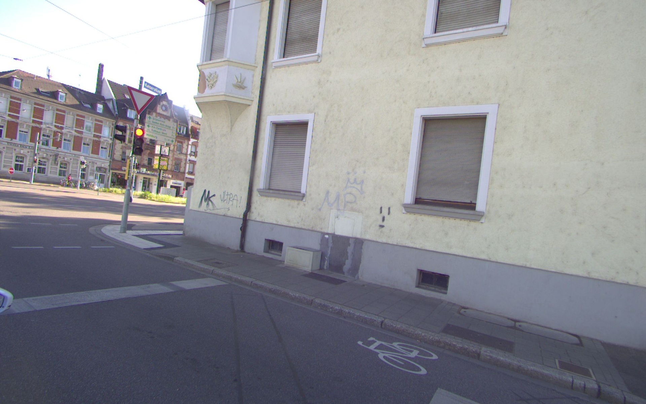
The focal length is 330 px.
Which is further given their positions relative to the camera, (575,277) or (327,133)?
(327,133)

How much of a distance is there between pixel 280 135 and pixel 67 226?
728 centimetres

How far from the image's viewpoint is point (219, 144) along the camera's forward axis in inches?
387

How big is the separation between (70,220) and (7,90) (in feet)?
154

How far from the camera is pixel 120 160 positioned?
183ft

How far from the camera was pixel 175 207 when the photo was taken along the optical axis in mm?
28280

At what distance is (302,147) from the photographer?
8482 millimetres

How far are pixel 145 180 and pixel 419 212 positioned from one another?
210 ft

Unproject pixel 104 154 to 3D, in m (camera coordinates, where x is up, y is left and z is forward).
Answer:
(8.98, 35.96, 54.18)

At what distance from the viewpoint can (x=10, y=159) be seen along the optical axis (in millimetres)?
44156

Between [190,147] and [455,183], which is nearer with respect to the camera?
[455,183]

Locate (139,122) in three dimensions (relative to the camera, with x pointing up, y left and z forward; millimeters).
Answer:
(14734, 32126, 57620)

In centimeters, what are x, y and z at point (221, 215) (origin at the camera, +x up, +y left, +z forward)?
(-14, 295, 954)

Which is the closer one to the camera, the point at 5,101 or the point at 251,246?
the point at 251,246

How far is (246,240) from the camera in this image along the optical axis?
897 cm

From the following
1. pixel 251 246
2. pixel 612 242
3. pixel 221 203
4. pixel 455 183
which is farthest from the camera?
pixel 221 203

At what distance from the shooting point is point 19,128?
146ft

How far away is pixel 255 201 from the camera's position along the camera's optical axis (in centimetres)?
901

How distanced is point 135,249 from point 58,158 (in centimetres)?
5345

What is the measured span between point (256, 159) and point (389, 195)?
394cm

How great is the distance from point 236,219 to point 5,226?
19.3 ft

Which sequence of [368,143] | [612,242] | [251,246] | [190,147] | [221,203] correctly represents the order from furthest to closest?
[190,147]
[221,203]
[251,246]
[368,143]
[612,242]

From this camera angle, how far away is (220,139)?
9823 mm
